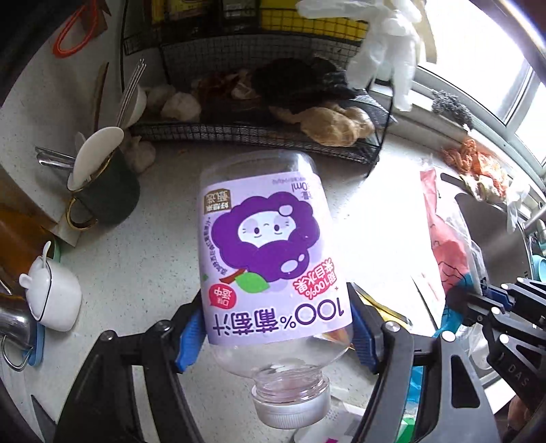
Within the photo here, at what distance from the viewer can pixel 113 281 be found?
19.5cm

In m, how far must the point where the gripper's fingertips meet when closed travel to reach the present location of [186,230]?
0.150

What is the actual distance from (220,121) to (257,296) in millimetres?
255

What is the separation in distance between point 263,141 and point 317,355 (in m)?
0.257

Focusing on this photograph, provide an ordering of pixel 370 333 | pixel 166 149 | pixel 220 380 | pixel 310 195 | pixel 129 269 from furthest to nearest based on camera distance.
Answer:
1. pixel 166 149
2. pixel 129 269
3. pixel 220 380
4. pixel 310 195
5. pixel 370 333

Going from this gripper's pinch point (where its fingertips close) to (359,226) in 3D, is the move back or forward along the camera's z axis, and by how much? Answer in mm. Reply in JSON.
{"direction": "forward", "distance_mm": 110}

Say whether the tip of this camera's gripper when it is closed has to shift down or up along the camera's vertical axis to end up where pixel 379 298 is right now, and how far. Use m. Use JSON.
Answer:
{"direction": "down", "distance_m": 0.041}

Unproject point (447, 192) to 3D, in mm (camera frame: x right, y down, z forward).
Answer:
(321, -68, 290)

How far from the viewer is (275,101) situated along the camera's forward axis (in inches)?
8.83

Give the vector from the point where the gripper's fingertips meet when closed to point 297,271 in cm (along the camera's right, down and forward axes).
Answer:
(0.9, -1.8, -5.1)

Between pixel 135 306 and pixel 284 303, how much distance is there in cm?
20.4

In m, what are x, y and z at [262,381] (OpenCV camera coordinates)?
(-0.006, 0.067, 0.074)

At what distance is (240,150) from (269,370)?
0.951ft

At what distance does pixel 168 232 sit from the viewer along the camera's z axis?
0.752 ft

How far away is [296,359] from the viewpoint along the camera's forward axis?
0.237ft

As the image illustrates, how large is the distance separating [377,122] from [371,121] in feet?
0.035

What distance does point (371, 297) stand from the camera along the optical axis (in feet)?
0.656

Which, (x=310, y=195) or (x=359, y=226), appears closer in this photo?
(x=310, y=195)

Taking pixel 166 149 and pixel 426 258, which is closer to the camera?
pixel 426 258

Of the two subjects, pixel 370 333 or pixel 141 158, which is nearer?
pixel 370 333

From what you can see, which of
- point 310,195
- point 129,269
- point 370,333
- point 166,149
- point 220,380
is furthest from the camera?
point 166,149

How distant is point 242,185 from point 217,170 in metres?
0.017

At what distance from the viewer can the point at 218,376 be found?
0.159 m

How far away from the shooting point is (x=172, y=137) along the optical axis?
0.265m

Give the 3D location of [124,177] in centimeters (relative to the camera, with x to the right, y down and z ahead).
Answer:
(-18.9, -6.5, 20.3)

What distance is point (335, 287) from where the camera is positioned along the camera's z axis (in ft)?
0.266

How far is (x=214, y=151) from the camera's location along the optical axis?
294mm
